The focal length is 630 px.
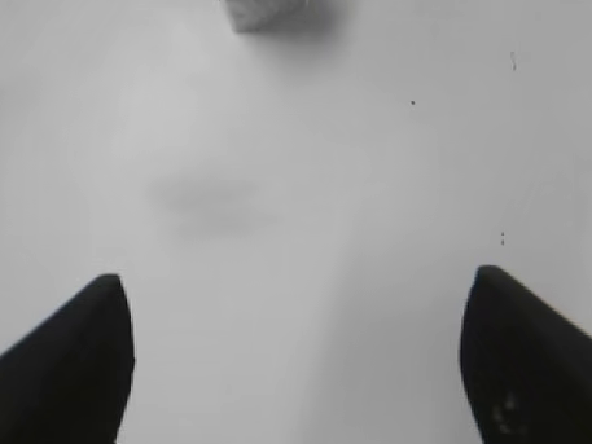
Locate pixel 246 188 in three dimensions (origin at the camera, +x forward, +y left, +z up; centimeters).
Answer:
(31.9, 2.5, 1.7)

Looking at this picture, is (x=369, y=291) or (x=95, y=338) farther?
(x=369, y=291)

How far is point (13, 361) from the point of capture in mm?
89

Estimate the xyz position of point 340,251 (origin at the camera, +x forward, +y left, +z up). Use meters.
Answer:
(0.320, -0.022, -0.015)

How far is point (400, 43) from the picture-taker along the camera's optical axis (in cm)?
31.1

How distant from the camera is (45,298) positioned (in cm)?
32.5

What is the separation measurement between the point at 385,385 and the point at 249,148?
0.452ft

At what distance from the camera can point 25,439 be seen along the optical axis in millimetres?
80

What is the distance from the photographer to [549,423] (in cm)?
8.7

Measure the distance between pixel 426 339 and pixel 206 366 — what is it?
0.367ft

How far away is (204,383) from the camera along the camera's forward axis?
327 mm

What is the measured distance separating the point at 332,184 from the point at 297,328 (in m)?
0.075

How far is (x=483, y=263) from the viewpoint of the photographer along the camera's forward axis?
31.9 cm

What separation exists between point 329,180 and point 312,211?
0.058 ft

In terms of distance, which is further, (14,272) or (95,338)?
(14,272)

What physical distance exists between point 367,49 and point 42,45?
0.161m

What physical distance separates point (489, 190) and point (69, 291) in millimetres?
216

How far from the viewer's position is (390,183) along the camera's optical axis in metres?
0.317

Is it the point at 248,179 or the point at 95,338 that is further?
the point at 248,179

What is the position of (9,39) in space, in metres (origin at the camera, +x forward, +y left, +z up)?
(0.316, 0.142, 0.091)

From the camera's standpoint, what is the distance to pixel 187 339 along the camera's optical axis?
325 millimetres
